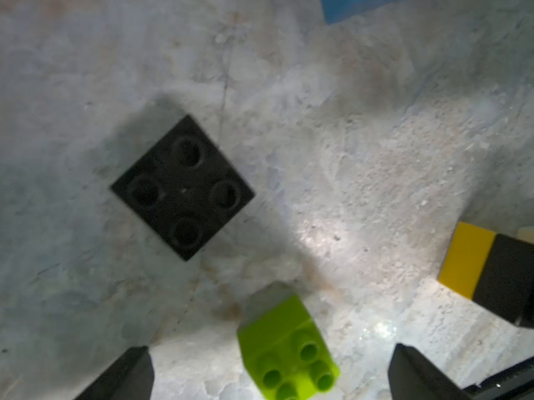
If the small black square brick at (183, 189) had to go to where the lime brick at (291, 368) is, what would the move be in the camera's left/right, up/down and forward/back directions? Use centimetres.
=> Right: 3.5 centimetres, then down: 6.4 centimetres, then forward: 2.4 centimetres
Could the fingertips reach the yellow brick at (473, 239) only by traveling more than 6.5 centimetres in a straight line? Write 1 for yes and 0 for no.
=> 1
